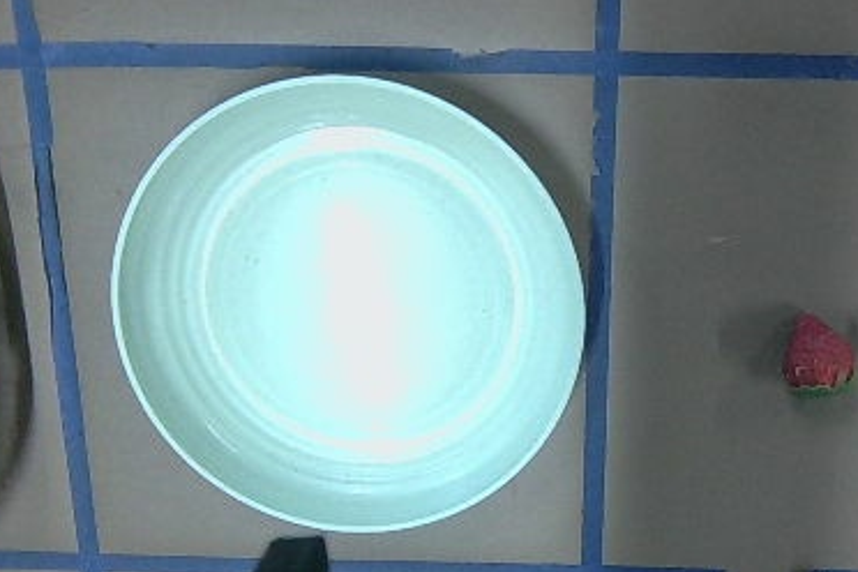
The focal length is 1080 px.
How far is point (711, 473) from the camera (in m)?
0.494
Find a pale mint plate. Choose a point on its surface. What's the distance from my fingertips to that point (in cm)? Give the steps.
Where the fingertips would meet: at (651, 564), depth ≈ 15.9 cm
Pale mint plate: at (349, 307), depth ≈ 46.6 cm
Ahead = object depth - fingertip depth = 46.6 - 15.9 = 30.7 cm
Right of the fingertips ≈ -10.9 cm
Down from the fingertips ≈ -3.6 cm
Straight-line distance = sqrt(ahead^2 + right^2 + down^2) = sqrt(30.7^2 + (-10.9)^2 + (-3.6)^2) = 32.8 cm
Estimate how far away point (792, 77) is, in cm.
44.2
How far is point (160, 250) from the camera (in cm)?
45.0
